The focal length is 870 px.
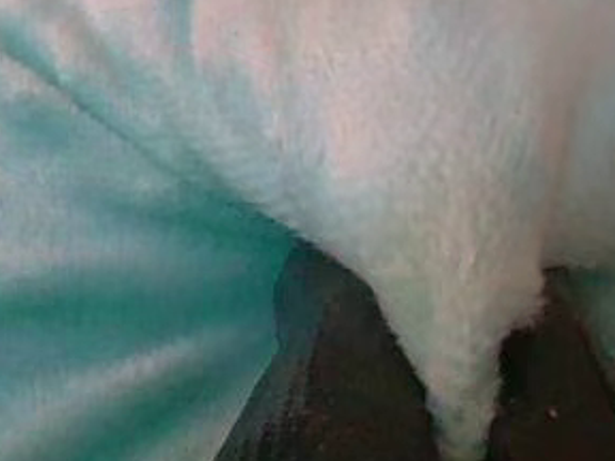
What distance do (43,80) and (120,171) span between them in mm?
20

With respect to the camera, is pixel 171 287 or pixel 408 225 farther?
pixel 171 287

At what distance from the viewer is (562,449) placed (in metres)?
0.06

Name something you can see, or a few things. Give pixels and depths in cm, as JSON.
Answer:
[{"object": "pillow", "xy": [359, 90], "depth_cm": 8.0}]

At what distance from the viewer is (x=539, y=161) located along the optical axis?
77 mm

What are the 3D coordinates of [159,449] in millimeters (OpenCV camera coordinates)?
(-16, 23, 92)

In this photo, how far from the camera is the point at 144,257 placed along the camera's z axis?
99 mm

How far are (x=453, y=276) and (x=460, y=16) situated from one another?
28mm

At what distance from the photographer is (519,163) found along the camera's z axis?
0.07 meters

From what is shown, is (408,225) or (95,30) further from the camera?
(95,30)

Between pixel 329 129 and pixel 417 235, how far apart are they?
0.01 meters

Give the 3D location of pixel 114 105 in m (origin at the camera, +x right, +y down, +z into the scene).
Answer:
(-0.023, -0.015, 0.103)

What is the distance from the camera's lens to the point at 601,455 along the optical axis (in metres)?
0.06

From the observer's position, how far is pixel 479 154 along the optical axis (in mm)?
74

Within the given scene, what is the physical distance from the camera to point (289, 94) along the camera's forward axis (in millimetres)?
86

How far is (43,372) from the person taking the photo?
0.10 m
